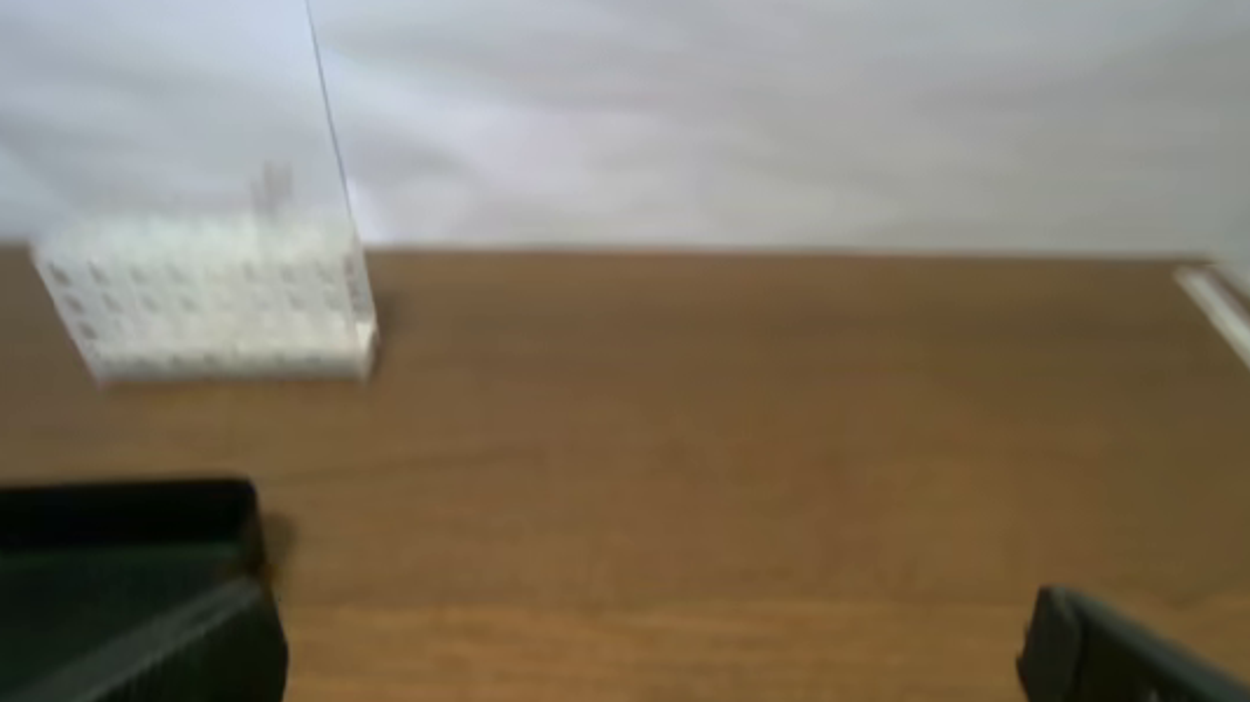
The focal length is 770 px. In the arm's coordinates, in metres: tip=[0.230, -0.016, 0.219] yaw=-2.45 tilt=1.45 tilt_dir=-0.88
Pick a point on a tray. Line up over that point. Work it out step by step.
Tray: at (78, 520)
Going straight down, the gripper lands: below the image
Error right in the image ≈ -0.286 m
Error up in the image ≈ 0.204 m
Image right, in the arm's axes = (cos(yaw), sin(yaw)) = (cos(-2.45), sin(-2.45)) = (-0.770, -0.638)
Image up, in the arm's axes = (-sin(yaw), cos(yaw)) = (0.638, -0.770)
Move = error right × image right + error up × image up = -0.286 × (-0.770, -0.638) + 0.204 × (0.638, -0.770) = (0.350, 0.025) m
Goal = tip + move = (0.230, -0.016) + (0.350, 0.025) = (0.580, 0.009) m
Distance to move = √(0.350² + 0.025²) = 0.351 m
Lined up before the move (within 0.02 m)? 0.351 ≥ 0.02, so no
